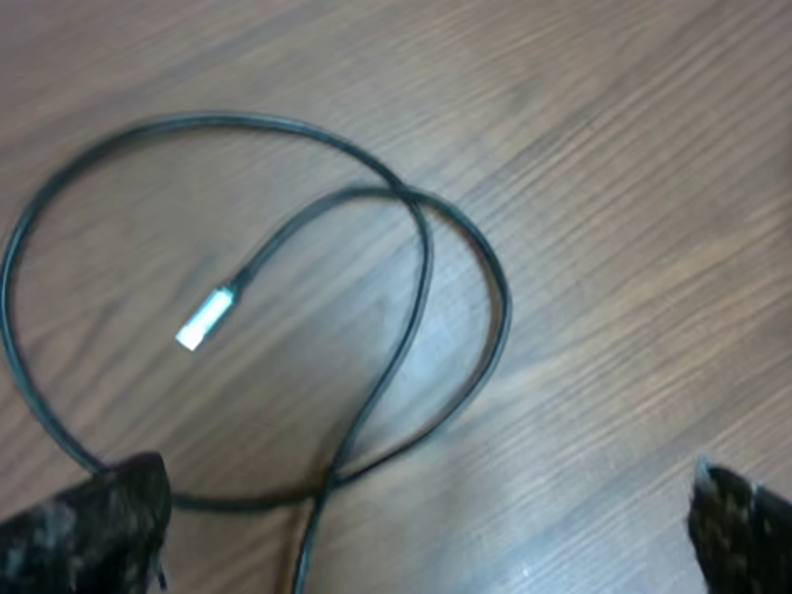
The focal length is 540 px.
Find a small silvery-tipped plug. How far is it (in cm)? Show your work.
Location: (198, 327)
Endpoints: (182, 345), (230, 289)
Apparent size = sqrt((230 - 182)^2 + (345 - 289)^2) = 74 px
Physical size: about 3.3 cm
Depth = focal length * physical size / apparent size = 540 * 3.3 / 74 = 24.1 cm
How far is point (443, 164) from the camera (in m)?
0.271
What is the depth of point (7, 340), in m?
0.231
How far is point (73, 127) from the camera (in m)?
0.249
